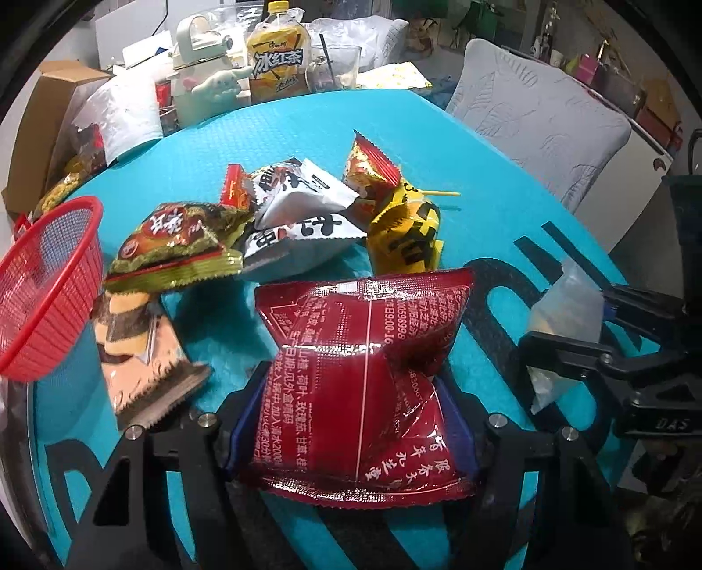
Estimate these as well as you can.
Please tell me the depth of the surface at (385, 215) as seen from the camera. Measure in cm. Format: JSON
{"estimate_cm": 12.6}
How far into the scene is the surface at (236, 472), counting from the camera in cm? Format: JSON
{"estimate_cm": 6.1}
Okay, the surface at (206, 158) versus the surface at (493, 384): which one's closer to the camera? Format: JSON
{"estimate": "surface at (493, 384)"}
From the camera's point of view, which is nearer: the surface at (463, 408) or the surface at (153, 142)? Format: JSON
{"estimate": "surface at (463, 408)"}
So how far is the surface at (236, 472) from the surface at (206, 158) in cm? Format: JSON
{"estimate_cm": 28.6}
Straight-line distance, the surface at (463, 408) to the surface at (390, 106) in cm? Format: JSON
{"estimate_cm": 39.9}
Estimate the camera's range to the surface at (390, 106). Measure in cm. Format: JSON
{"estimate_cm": 32.1}
